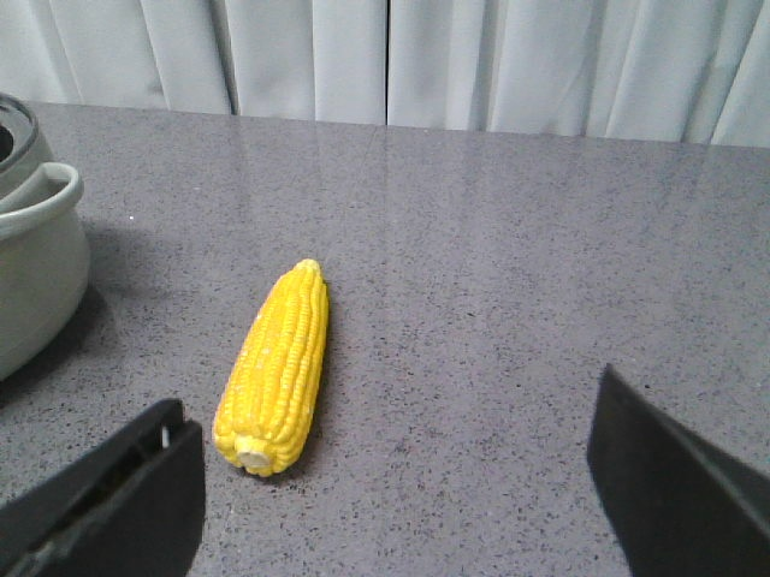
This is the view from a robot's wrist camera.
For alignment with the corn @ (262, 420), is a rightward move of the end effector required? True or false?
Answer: false
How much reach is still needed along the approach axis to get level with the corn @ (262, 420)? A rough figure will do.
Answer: approx. 16 cm
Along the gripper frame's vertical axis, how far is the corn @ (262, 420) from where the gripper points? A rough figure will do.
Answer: down by 11 cm
